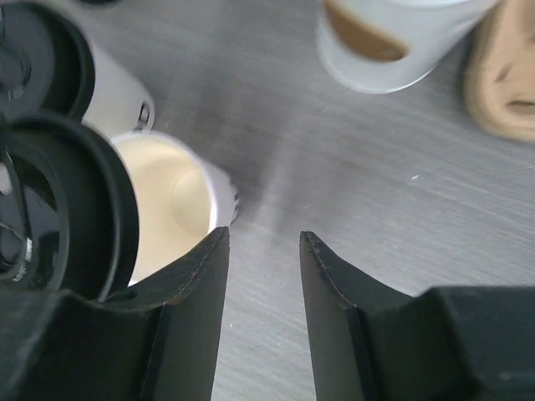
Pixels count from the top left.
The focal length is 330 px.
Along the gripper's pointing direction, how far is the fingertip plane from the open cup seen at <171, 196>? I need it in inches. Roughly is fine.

4

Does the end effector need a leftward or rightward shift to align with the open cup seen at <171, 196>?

left

